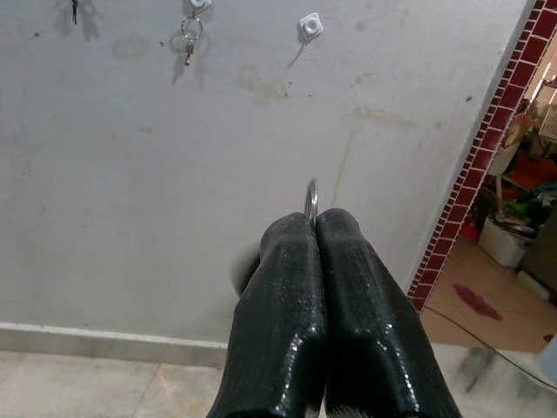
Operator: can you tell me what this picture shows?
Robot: two shiny black gripper fingers with a metal ring-like thing at their tips point toward a scuffed pale wall with small white hooks and hanging keys, beside a red-tiled doorway into a cluttered area.
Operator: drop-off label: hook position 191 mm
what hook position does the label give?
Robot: 191 mm
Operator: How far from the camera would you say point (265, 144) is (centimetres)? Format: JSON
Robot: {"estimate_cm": 83.5}
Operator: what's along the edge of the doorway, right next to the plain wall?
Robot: a strip of dark red tiles runs along the doorway edge next to the wall.
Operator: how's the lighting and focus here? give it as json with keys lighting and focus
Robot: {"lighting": "fairly even and a bit dim, with shiny highlights on the black fingers", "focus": "mostly clear but a little soft"}
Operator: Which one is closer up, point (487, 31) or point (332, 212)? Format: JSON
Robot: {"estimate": "point (332, 212)"}
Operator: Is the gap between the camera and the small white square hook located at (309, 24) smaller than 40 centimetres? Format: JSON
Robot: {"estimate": false}
